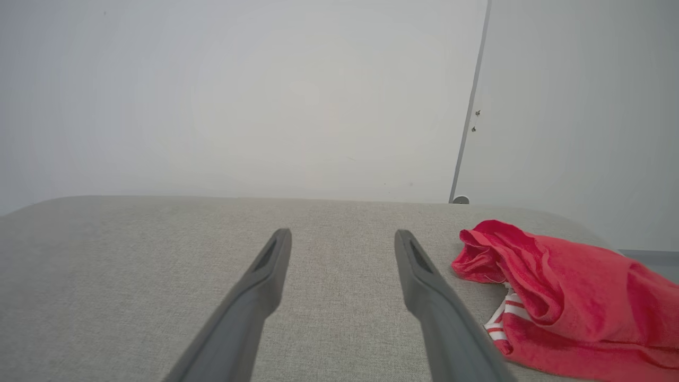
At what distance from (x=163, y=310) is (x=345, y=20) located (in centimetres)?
56.4

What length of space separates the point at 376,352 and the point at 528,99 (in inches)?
27.97

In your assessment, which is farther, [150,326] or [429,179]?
[429,179]

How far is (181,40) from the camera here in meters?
0.539

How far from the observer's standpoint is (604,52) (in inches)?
22.85

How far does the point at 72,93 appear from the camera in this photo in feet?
1.935

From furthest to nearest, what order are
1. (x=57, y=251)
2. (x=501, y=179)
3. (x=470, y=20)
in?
(x=501, y=179) > (x=470, y=20) > (x=57, y=251)

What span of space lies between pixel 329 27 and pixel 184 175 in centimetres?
50.3

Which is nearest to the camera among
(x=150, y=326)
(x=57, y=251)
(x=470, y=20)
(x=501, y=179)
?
(x=150, y=326)

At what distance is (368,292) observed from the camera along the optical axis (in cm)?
26.6

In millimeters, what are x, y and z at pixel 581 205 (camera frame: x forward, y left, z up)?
(747, -716, -46)

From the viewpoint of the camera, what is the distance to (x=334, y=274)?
0.949 ft

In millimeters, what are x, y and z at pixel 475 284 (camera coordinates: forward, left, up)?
(276, -146, -100)

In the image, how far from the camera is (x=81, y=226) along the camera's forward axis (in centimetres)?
40.2

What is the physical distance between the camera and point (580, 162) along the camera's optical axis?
694 mm

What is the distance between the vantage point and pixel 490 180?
2.399 ft

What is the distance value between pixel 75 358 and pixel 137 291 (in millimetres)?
72

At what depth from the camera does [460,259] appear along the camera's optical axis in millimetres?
294

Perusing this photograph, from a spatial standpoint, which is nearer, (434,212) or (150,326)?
(150,326)

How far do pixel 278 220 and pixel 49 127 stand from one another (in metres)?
0.714

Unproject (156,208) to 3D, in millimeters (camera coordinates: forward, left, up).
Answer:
(448, 316, -32)

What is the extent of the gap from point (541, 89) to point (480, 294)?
620mm

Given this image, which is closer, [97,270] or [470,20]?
[97,270]
